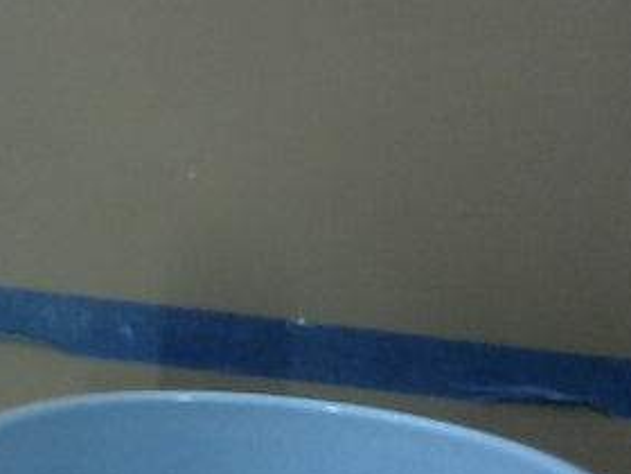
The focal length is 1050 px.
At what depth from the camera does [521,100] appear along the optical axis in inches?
7.19

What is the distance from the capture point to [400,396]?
17.7 cm

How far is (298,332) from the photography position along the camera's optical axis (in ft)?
0.571

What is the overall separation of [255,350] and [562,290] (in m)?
0.052

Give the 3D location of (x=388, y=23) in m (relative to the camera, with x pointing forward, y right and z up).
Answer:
(0.179, 0.012, 0.035)

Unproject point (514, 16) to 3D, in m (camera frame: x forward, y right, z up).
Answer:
(0.183, 0.032, 0.036)

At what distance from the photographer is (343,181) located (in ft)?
0.580

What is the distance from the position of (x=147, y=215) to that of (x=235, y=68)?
0.028 meters

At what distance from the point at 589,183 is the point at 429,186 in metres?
0.027

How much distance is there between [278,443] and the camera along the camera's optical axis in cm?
15.8

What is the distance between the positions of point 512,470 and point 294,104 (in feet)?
0.227

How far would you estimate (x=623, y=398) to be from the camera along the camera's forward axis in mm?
183

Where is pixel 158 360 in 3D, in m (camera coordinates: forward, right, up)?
(0.170, -0.026, -0.020)

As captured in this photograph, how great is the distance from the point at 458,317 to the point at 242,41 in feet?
0.190

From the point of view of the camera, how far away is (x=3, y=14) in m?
0.168

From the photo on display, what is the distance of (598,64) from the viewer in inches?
7.28

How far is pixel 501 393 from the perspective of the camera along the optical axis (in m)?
0.179
